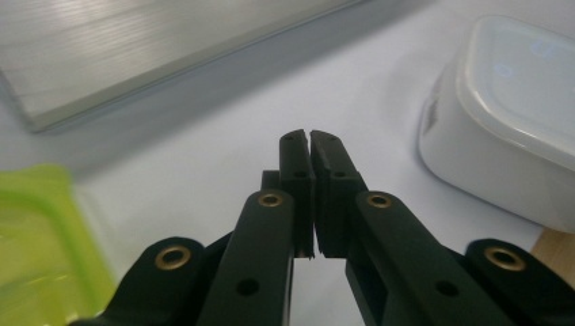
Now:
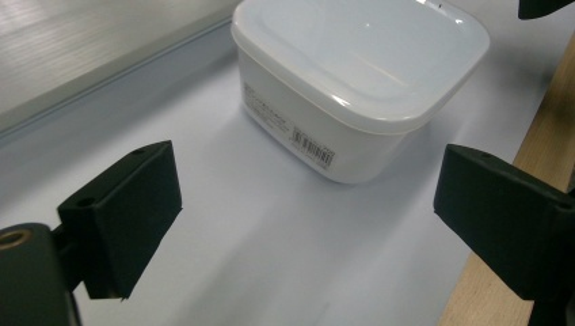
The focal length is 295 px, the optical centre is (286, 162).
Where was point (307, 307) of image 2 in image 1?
hidden
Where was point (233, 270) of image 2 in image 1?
hidden
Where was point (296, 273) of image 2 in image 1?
hidden
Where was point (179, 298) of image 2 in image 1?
hidden
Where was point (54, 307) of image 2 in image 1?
on the gripper
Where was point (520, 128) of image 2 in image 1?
out of view
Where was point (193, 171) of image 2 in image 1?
[271, 157]
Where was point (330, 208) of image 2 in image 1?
hidden
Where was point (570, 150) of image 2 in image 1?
out of view
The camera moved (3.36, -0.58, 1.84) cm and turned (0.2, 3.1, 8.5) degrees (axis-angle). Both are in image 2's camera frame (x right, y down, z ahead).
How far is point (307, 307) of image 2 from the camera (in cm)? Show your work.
Same point in image 1: hidden, so can't triangulate
Depth by eye ≈ 13.5 cm
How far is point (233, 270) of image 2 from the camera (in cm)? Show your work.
Same point in image 1: hidden, so can't triangulate
Depth by eye ≈ 14.0 cm
